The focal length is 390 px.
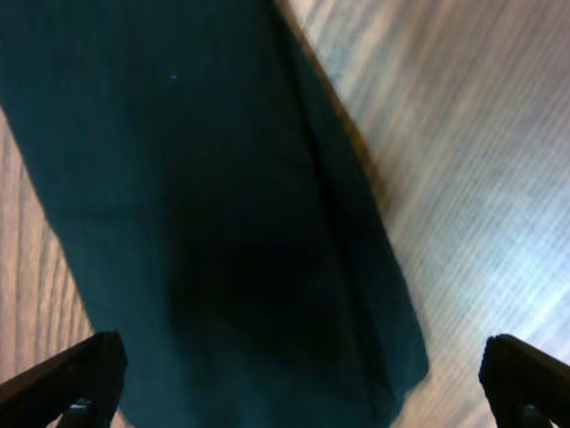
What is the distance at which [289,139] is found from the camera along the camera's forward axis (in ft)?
0.410

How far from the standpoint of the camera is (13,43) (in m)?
0.132

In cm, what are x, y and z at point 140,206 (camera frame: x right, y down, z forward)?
(-5.2, -0.3, 14.3)

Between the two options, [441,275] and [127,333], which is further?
[127,333]

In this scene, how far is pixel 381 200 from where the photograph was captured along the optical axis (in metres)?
0.133

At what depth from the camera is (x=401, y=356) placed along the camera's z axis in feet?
0.488

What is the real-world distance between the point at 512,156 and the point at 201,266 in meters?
0.115

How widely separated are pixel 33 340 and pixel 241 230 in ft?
0.441

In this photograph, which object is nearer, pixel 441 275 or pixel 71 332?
pixel 441 275

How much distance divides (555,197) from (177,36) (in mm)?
132

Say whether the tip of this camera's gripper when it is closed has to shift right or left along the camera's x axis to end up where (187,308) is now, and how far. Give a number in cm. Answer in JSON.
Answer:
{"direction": "left", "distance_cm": 4.3}

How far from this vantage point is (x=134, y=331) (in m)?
0.162

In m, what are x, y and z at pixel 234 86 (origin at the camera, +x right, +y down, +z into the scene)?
(-0.016, -0.040, 0.122)

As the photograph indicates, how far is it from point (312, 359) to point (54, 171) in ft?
0.402

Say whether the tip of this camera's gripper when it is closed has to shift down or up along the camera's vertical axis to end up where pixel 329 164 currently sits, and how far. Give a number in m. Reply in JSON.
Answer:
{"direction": "up", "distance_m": 0.051}

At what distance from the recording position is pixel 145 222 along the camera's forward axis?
14.5 centimetres

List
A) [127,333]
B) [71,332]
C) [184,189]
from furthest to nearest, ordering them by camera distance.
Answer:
1. [71,332]
2. [127,333]
3. [184,189]

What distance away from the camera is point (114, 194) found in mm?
144

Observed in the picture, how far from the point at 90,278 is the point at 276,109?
0.104 meters

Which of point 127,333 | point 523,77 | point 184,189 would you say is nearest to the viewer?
point 523,77

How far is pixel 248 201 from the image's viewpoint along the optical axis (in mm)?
135

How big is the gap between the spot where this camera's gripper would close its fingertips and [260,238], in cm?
5.2

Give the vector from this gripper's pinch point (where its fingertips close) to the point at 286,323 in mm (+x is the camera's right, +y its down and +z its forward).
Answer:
(-3, 8, 54)

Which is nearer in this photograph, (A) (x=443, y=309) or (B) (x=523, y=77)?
(B) (x=523, y=77)

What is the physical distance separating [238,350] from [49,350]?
0.105 meters

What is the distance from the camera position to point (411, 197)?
132mm

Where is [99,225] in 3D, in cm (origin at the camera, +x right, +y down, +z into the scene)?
(-7.1, 0.4, 15.1)
